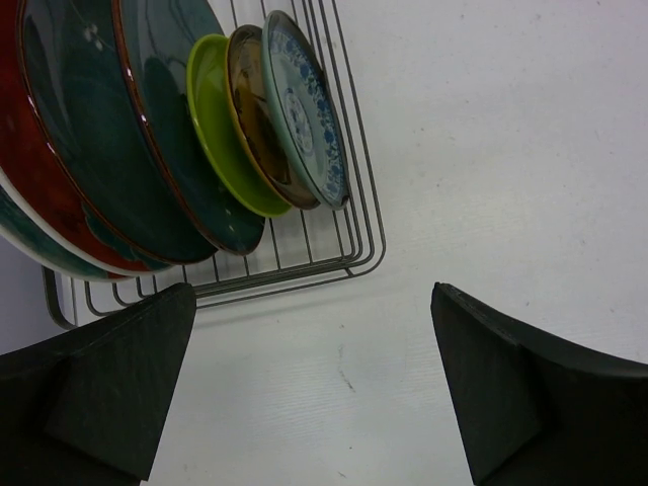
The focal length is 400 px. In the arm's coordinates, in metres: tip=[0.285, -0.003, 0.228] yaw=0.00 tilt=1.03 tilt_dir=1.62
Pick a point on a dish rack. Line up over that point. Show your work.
Dish rack: pixel (309, 248)
Where the gripper would land: (340, 299)
Error right in the picture ≈ -0.030 m
Error up in the picture ≈ 0.048 m
Picture right, in the arm's axes = (cos(yaw), sin(yaw)) = (cos(0.00), sin(0.00)) = (1.000, 0.000)
Picture up, in the arm's axes = (-sin(yaw), cos(yaw)) = (0.000, 1.000)
Move = error right · picture right + error up · picture up = -0.030 · (1.000, 0.000) + 0.048 · (0.000, 1.000) = (-0.030, 0.048) m
New position = tip + move = (0.285, -0.003) + (-0.030, 0.048) = (0.255, 0.045) m
Length of the move = √((-0.030)² + 0.048²) = 0.057 m
Already lined up (within 0.02 m)? 0.057 ≥ 0.02, so no
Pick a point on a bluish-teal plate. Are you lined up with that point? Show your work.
Bluish-teal plate: pixel (302, 111)
Where the gripper would land: (340, 299)
Error right in the picture ≈ -0.026 m
Error up in the picture ≈ 0.146 m
Picture right, in the arm's axes = (cos(yaw), sin(yaw)) = (cos(0.00), sin(0.00)) = (1.000, 0.000)
Picture up, in the arm's axes = (-sin(yaw), cos(yaw)) = (0.000, 1.000)
Move = error right · picture right + error up · picture up = -0.026 · (1.000, 0.000) + 0.146 · (0.000, 1.000) = (-0.026, 0.146) m
New position = tip + move = (0.285, -0.003) + (-0.026, 0.146) = (0.259, 0.143) m
Length of the move = √((-0.026)² + 0.146²) = 0.148 m
Lined up (within 0.02 m)? 0.148 ≥ 0.02, so no
